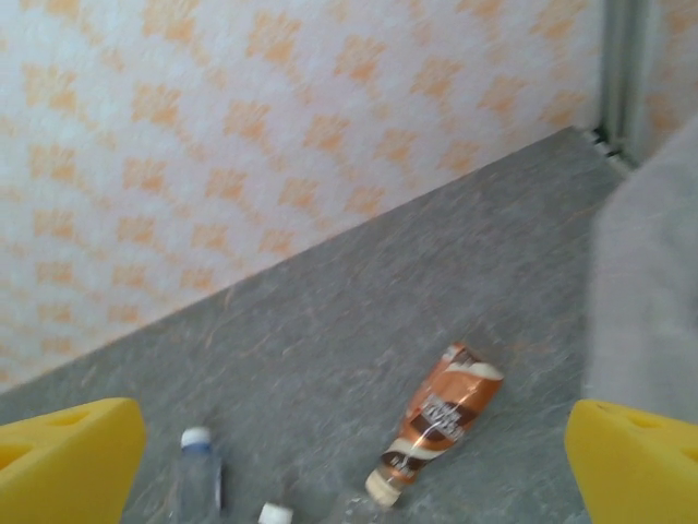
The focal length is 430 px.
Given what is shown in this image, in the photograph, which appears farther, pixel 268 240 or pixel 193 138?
pixel 268 240

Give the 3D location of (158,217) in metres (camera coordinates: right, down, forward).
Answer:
(-0.255, -0.053, 0.557)

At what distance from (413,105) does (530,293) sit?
25.7 centimetres

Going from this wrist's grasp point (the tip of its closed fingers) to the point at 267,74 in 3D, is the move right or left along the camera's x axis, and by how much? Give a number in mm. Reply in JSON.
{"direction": "left", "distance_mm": 91}

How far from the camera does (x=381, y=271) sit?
569 millimetres

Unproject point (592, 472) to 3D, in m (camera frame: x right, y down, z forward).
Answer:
(0.048, 0.043, 0.085)

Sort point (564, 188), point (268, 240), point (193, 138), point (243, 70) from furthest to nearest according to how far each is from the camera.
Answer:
point (268, 240) > point (564, 188) > point (193, 138) > point (243, 70)

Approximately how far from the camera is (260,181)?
21.51 inches

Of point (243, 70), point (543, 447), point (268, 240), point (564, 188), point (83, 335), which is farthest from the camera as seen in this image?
point (83, 335)

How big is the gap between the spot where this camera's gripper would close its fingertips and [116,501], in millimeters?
51

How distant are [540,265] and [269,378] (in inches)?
14.04

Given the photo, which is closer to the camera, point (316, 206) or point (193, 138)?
point (193, 138)

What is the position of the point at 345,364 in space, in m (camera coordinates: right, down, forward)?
(-0.010, 0.127, 0.515)

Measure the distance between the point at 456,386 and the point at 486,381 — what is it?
2.8 centimetres

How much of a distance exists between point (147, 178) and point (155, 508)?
0.396 metres

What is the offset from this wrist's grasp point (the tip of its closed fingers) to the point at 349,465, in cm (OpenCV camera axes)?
(-0.4, 18.3, 35.3)

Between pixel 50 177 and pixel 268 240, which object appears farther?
pixel 268 240

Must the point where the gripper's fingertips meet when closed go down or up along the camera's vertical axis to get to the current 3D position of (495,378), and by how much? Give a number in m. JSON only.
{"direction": "down", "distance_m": 0.074}

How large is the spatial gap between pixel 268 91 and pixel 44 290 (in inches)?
17.66

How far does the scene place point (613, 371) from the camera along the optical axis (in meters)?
0.139

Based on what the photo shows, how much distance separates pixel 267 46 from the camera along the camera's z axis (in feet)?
1.405

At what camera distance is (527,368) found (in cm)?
43.0

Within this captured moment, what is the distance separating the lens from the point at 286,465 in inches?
18.64

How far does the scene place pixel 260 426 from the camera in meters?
0.513

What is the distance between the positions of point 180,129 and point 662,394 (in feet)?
1.599

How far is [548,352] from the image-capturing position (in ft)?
1.413

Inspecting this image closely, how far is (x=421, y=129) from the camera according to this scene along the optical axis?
1.758 ft
